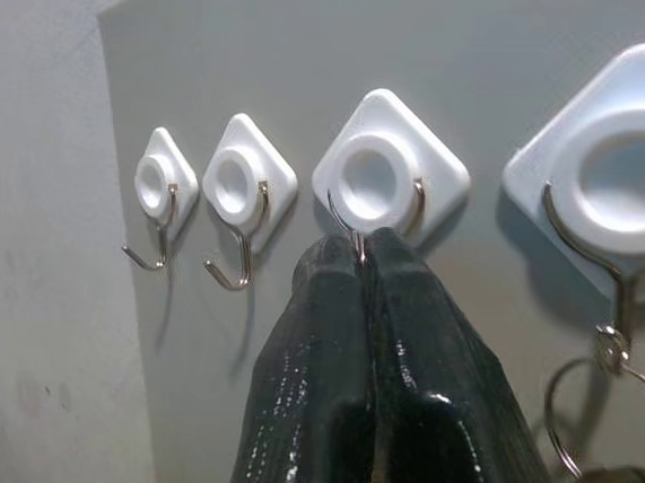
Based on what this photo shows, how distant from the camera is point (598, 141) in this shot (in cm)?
9.2

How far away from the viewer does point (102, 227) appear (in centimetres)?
27.0

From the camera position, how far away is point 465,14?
11.1 centimetres

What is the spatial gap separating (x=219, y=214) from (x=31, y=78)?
0.224 metres

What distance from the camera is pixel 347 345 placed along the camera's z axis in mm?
63

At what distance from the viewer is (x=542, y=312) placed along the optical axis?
11.1cm

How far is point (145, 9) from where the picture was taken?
205 millimetres

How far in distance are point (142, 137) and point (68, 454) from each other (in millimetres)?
294

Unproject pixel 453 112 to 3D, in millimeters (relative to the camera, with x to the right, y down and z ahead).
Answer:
(34, -34, 118)

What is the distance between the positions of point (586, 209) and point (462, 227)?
0.033 metres

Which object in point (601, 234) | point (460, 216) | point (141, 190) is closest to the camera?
point (601, 234)

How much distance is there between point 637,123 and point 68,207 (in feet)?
1.009

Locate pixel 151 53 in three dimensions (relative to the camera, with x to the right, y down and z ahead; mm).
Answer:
(-79, -87, 208)

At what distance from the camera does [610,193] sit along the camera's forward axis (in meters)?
0.093

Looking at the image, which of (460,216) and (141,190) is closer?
(460,216)

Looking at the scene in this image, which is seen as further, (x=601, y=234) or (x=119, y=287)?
(x=119, y=287)

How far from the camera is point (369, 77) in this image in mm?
133

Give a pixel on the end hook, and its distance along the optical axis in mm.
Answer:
(628,167), 89 mm
